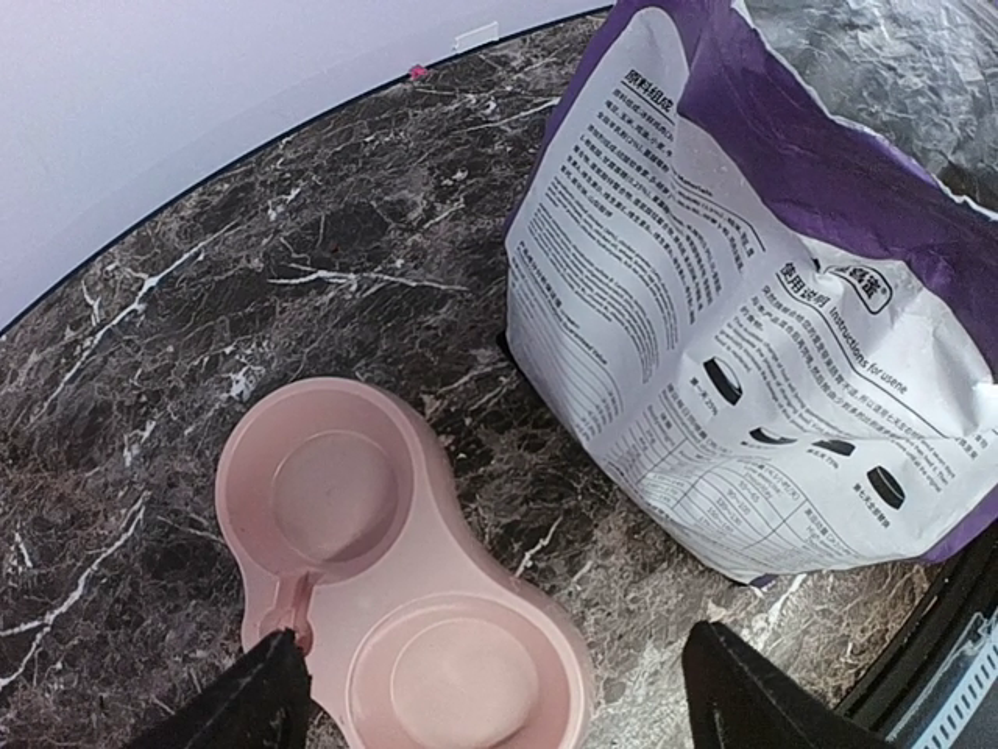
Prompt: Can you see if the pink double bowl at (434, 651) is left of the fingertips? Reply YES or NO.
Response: YES.

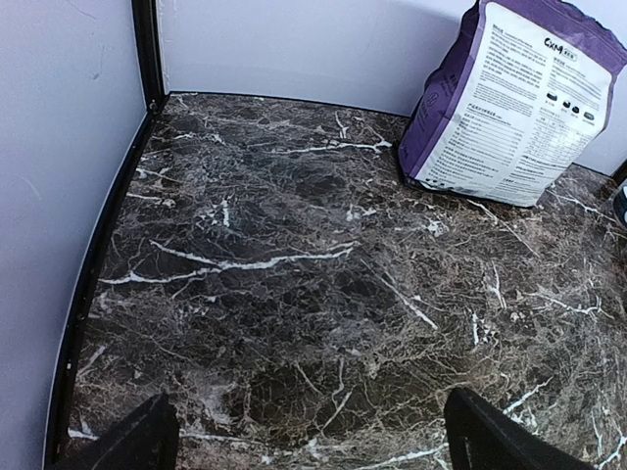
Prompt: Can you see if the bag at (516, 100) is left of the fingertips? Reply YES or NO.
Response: NO.

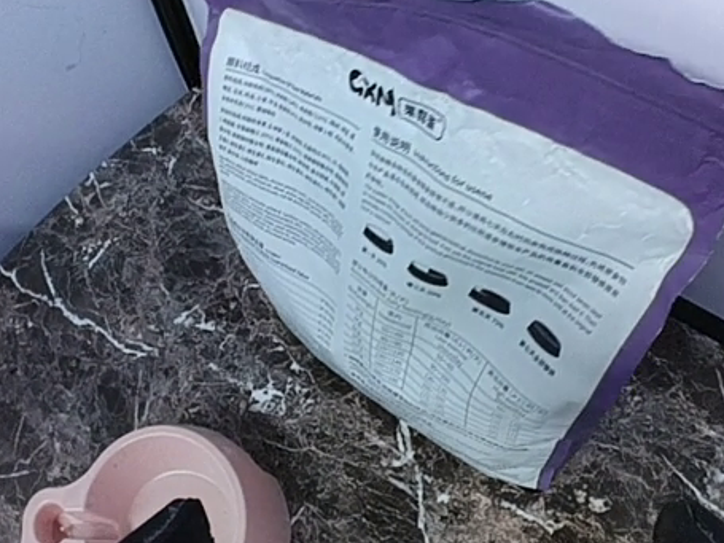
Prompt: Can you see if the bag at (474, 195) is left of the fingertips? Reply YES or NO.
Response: NO.

